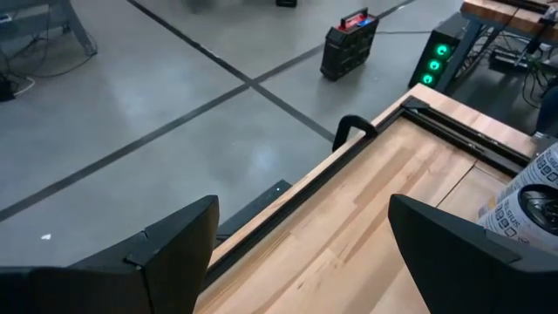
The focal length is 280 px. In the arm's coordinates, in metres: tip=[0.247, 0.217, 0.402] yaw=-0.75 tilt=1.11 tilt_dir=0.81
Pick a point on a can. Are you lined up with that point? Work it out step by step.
Can: at (521, 221)
Going straight down, the gripper lands: below the image
Offset right in the image ~ 0.205 m
Offset up in the image ~ 0.068 m
Image right, in the arm's axes = (cos(yaw), sin(yaw)) = (cos(-0.75), sin(-0.75)) = (0.732, -0.682)
Image up, in the arm's axes = (-sin(yaw), cos(yaw)) = (0.682, 0.732)
Move = offset right * image right + offset up * image up = 0.205 * (0.732, -0.682) + 0.068 * (0.682, 0.732) = (0.196, -0.090) m
Goal = tip + move = (0.247, 0.217) + (0.196, -0.090) = (0.443, 0.127) m
Distance to move = sqrt(0.196**2 + (-0.090)**2) = 0.216 m
Lined up (within 0.02 m)? 0.216 >= 0.02, so no
